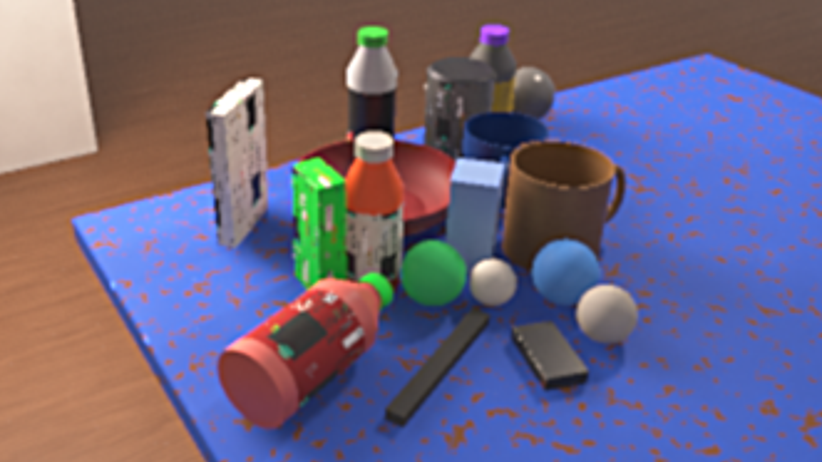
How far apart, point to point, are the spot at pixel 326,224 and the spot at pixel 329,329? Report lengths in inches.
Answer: 4.5
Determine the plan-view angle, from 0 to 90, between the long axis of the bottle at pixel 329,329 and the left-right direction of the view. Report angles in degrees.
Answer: 55
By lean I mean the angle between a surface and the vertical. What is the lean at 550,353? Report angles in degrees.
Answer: 89
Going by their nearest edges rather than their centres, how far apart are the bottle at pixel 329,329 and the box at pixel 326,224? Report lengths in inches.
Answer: 1.2
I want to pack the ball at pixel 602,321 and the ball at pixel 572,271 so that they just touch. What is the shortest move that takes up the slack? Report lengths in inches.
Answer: 0.3
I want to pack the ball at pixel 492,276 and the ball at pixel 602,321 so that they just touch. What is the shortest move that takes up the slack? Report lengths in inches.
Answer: 2.2
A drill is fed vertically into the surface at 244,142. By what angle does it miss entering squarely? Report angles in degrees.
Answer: 90
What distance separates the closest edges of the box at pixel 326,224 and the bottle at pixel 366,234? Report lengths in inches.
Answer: 0.3
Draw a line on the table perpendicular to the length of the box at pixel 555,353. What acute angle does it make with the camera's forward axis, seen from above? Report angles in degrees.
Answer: 72
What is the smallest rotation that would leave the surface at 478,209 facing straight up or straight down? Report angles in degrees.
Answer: 90
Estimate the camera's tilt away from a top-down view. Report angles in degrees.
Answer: 58
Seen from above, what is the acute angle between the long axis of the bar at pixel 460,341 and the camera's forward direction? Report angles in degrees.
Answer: 28
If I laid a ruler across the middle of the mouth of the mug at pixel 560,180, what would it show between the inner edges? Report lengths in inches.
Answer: 3.5
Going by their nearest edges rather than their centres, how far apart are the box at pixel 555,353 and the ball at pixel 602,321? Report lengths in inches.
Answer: 0.7
